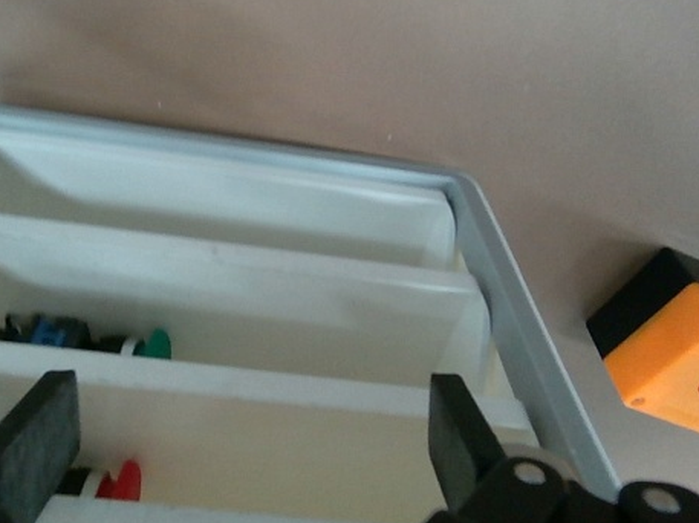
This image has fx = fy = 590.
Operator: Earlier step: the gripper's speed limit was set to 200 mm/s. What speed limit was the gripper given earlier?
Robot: 200 mm/s
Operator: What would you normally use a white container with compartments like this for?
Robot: It is normally used for storing and sorting small items.
Operator: Say the depth of the stacked trays at pixel [196, 268]. Report lengths in m.
Robot: 0.26 meters.
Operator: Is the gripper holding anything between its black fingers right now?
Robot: No, nothing
Operator: Horizontally speaking, is the stacked trays at pixel [196, 268] right of the tool tip?
Robot: No.
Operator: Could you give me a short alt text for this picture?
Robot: Black gripper fingers reach over a white compartmented container with a grey rim, with an orange and black block off to the right.
